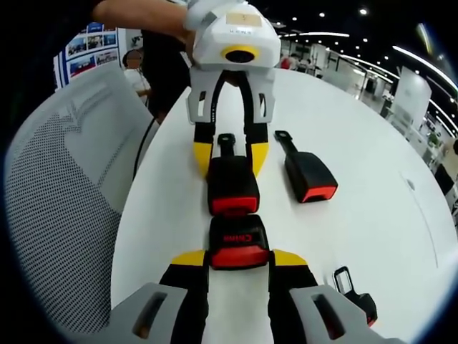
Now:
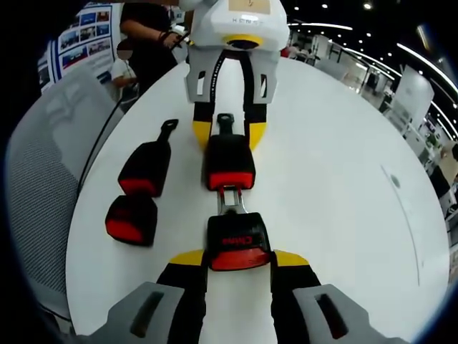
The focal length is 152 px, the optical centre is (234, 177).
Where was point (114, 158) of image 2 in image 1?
[168, 169]
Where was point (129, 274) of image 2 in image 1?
[232, 303]
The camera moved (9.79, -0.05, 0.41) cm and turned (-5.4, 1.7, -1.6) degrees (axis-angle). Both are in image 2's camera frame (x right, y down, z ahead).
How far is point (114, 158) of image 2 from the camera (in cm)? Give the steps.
Same point in image 1: (168, 169)
Lens distortion: too large to triangulate
Depth ≈ 19.2 cm
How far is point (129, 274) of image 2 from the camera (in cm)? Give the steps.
Same point in image 1: (232, 303)
Lens distortion: too large to triangulate
Depth ≈ 10.1 cm
